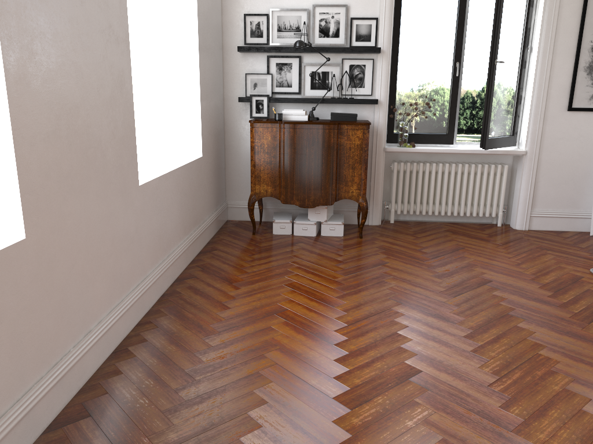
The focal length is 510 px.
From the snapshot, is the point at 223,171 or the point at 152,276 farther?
the point at 223,171

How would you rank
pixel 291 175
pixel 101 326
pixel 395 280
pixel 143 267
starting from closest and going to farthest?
pixel 101 326
pixel 143 267
pixel 395 280
pixel 291 175

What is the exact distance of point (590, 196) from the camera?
575 centimetres

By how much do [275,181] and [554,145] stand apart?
3.10 meters

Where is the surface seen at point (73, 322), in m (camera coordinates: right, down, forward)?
(-1.11, 0.45, 2.56)

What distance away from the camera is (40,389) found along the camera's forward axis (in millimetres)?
2258

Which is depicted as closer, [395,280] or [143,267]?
[143,267]

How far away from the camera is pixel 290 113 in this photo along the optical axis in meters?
5.31

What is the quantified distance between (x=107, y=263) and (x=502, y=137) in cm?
448

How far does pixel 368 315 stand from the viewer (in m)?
3.54

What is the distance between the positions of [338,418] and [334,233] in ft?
10.6

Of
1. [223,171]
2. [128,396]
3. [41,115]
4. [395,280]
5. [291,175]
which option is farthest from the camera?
[223,171]

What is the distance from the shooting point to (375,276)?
4.32 metres

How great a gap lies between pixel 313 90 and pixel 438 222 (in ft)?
7.07

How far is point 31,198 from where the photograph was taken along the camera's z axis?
7.13 ft

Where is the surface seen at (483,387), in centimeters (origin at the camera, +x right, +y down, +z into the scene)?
(98, 81, 269)

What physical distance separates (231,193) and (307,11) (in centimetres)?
217

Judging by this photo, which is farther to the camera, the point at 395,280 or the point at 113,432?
the point at 395,280

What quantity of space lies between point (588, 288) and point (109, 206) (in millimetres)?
3659

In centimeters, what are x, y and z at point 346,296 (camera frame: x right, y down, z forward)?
(37, 48, 388)

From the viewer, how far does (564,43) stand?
17.6 ft

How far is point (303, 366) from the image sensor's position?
2879 millimetres

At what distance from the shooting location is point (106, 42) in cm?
282
